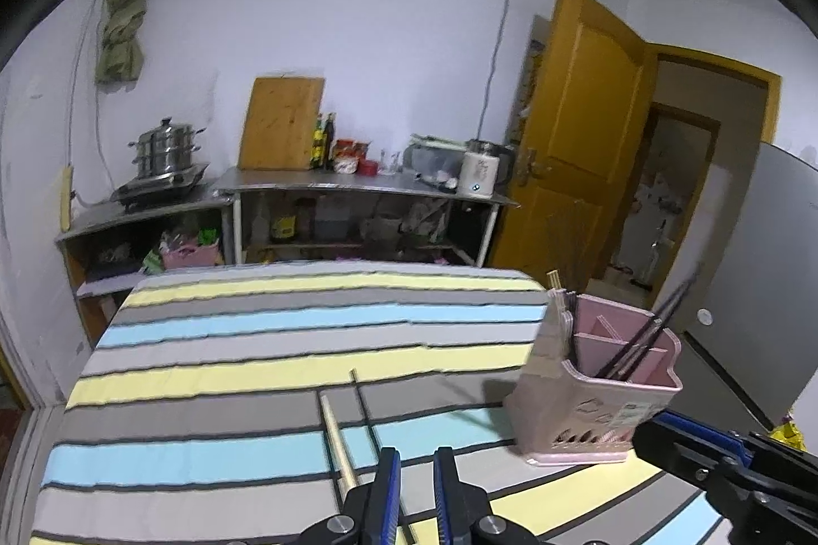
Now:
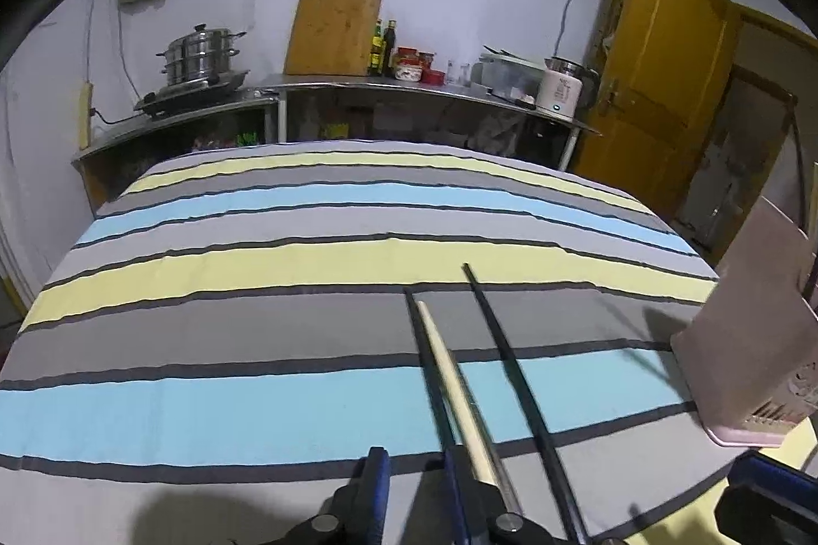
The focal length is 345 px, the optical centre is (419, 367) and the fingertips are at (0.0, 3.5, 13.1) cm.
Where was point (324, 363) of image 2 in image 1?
[272, 433]
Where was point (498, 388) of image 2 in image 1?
[362, 442]
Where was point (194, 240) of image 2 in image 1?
[190, 356]
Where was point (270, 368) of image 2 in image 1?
[245, 436]
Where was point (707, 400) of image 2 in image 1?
[525, 436]
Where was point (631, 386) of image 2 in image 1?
[452, 434]
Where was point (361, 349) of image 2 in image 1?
[290, 424]
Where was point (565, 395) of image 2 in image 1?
[402, 442]
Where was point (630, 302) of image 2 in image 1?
[471, 377]
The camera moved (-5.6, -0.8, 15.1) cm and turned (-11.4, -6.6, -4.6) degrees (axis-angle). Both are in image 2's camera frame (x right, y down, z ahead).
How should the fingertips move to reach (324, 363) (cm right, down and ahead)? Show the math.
In image 1: (272, 433)
Lens distortion: too large to triangulate
Depth by eye ≈ 15.2 cm
Right of the camera = (x - centre x) * depth / focal length = (324 - 419) * 15.2 / 345 = -4.2 cm
Down from the camera = (y - centre y) * depth / focal length = (363 - 367) * 15.2 / 345 = -0.2 cm
Offset = (right, down, depth) - fingertips = (-4.2, -0.2, 15.2) - (0.0, 3.5, 13.1) = (-4.2, -3.7, 2.1) cm
Would closing now pinch that exact spot? no
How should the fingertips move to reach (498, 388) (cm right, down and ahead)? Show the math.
In image 1: (362, 442)
Lens distortion: small
With the camera's turn undone = (362, 442) rotated by (11.4, 6.6, 4.6) degrees = (400, 369)
Disparity in x = 400 - 498 = -98 px
Pixels from centre = 400 - 419 = -19 px
Depth = (focal length * move right - pixels from centre * move ahead) / disparity = (345 * (-5.6) - (-19) * 15.1) / (-98) = (-1932 - (-286.9)) / (-98) = -1645.1 / (-98) = 16.8 cm
Right of the camera = (x - centre x) * depth / focal length = (498 - 419) * 16.8 / 345 = 3.8 cm
Down from the camera = (y - centre y) * depth / focal length = (388 - 367) * 16.8 / 345 = 1.0 cm
Offset = (right, down, depth) - fingertips = (3.8, 1.0, 16.8) - (0.0, 3.5, 13.1) = (3.8, -2.5, 3.7) cm
Would closing now pinch that exact spot? no
